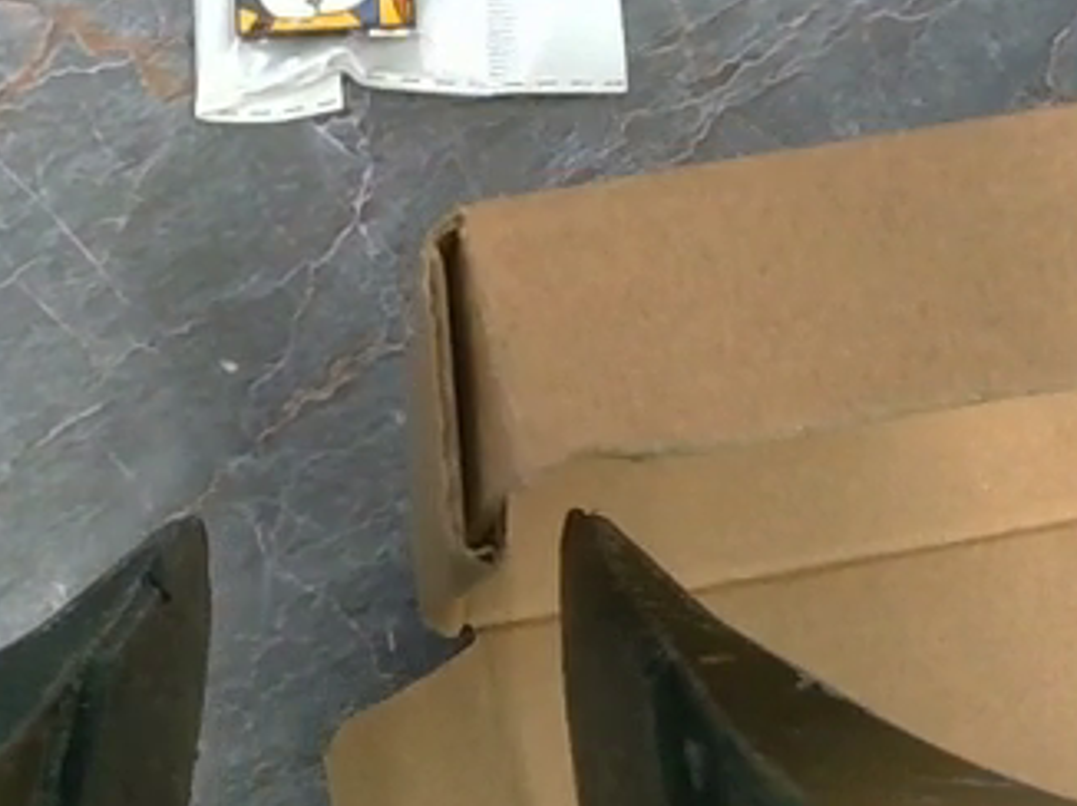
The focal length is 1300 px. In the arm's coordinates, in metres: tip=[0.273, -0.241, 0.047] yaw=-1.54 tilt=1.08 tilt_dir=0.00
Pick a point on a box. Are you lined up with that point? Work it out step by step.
Box: at (662, 361)
Where the gripper would land, going straight down: (369, 580)
Offset right in the picture ≈ 0.018 m
Offset up in the picture ≈ 0.009 m
Picture right, in the arm's axes = (cos(yaw), sin(yaw)) = (cos(-1.54), sin(-1.54)) = (0.031, -1.000)
Picture up, in the arm's axes = (-sin(yaw), cos(yaw)) = (1.000, 0.031)
Move = offset right · picture right + offset up · picture up = 0.018 · (0.031, -1.000) + 0.009 · (1.000, 0.031) = (0.010, -0.018) m
Goal = tip + move = (0.273, -0.241) + (0.010, -0.018) = (0.283, -0.259) m
Length of the move = √(0.010² + (-0.018)²) = 0.021 m
Lined up (within 0.02 m)? 0.021 ≥ 0.02, so no
